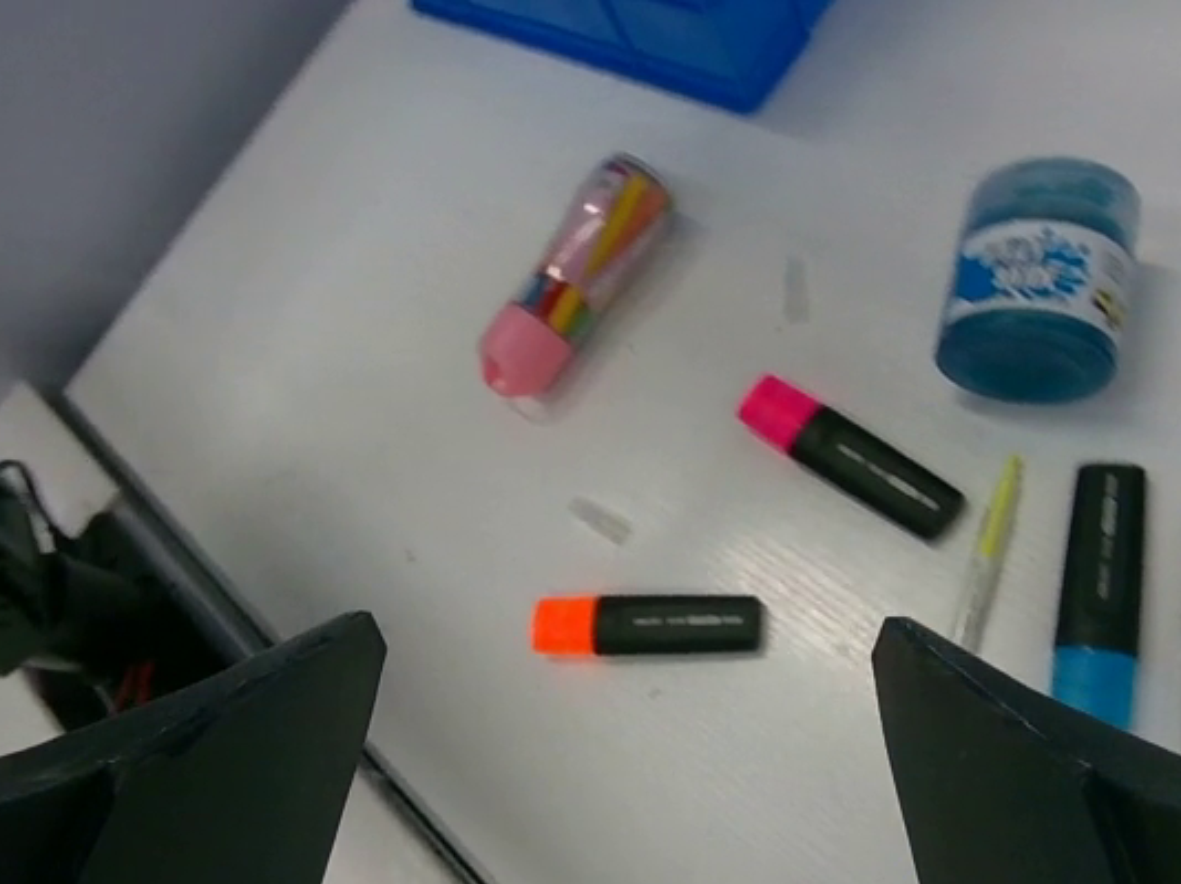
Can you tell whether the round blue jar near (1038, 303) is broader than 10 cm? No.
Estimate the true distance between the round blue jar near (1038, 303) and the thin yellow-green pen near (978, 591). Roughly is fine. 11 cm.
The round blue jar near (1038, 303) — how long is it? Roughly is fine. 9 cm.
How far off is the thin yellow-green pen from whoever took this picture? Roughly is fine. 33 cm.
